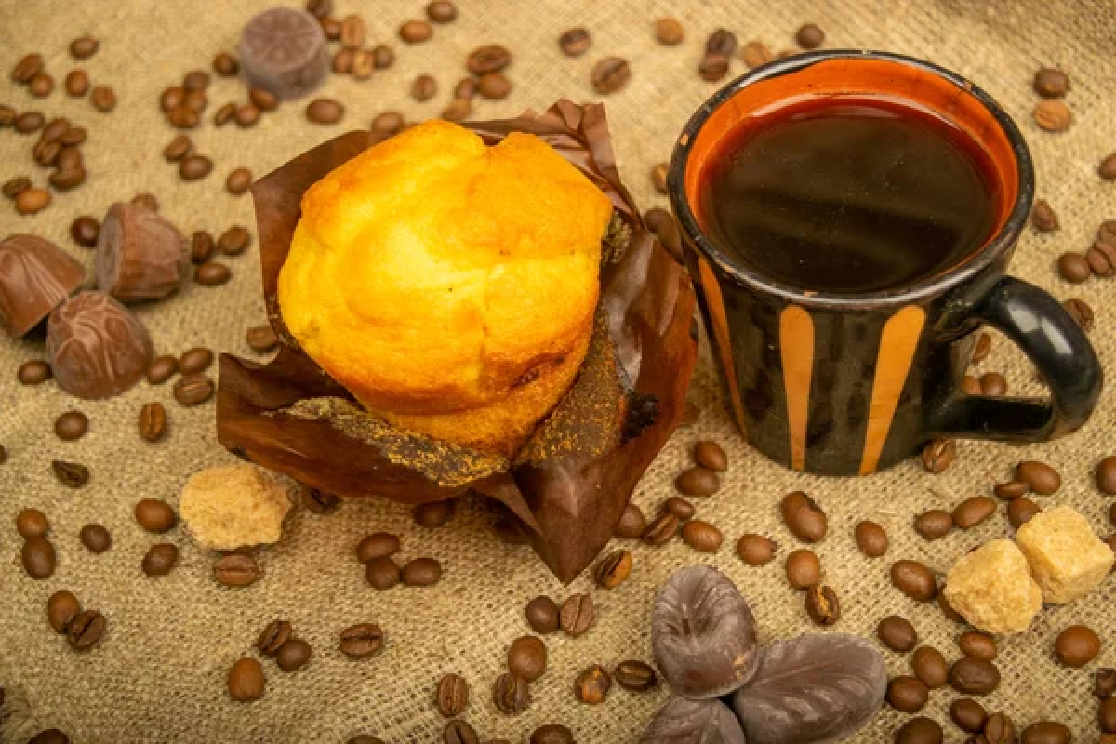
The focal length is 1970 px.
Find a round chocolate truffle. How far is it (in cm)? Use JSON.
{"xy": [95, 346], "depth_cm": 51.2}
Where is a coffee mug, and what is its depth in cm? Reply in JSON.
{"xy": [888, 333], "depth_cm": 42.7}
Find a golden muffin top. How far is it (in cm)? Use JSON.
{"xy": [443, 266], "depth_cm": 43.4}
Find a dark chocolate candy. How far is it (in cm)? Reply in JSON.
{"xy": [704, 633], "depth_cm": 44.0}
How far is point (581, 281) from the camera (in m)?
0.447
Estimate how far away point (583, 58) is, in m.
0.578
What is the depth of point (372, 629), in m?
0.471
